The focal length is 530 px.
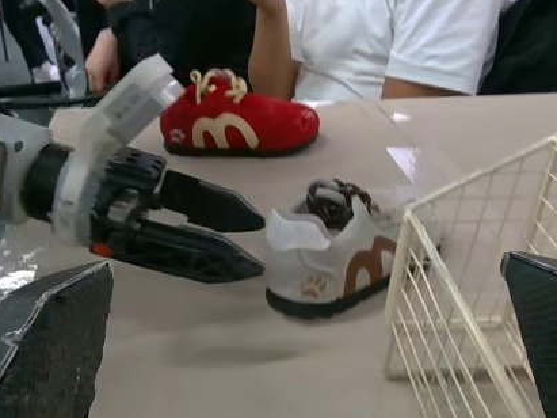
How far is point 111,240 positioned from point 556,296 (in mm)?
250

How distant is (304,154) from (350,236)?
0.226 metres

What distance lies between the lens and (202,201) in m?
0.351

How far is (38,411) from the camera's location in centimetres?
6.8

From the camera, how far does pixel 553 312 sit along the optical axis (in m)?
0.086

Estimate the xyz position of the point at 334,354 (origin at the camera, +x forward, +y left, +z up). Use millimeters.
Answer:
(308, -32, -85)

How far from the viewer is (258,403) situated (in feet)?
0.905

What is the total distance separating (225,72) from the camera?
0.519m

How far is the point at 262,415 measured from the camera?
27.0 centimetres

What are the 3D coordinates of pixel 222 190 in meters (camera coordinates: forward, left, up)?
(0.353, 0.038, 0.012)

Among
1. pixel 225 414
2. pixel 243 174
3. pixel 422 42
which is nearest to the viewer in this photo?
pixel 225 414

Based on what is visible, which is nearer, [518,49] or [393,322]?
[393,322]

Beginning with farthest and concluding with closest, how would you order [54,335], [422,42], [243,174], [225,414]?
[422,42], [243,174], [225,414], [54,335]

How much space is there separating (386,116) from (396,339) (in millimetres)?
377

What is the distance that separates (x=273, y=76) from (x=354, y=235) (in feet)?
2.190

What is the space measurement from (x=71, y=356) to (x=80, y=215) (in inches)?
8.93

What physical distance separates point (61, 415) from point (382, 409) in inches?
9.06

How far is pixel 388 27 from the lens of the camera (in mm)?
853

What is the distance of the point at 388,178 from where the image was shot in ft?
1.598

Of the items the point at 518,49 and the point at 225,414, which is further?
the point at 518,49

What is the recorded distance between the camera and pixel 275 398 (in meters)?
0.280

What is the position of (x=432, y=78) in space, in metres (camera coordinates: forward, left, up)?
(0.795, -0.229, 0.195)
